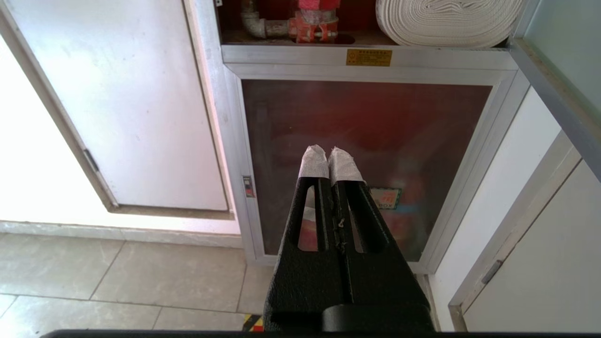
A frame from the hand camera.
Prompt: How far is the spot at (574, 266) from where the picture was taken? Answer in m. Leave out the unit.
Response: 0.591

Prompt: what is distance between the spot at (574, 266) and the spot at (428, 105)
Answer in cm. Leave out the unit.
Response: 42.3

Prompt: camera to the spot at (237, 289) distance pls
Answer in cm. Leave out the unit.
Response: 126.2

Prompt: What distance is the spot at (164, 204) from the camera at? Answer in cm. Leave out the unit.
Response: 132.6

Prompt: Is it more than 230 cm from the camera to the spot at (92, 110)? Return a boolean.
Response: false

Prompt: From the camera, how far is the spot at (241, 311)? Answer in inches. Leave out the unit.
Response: 47.2

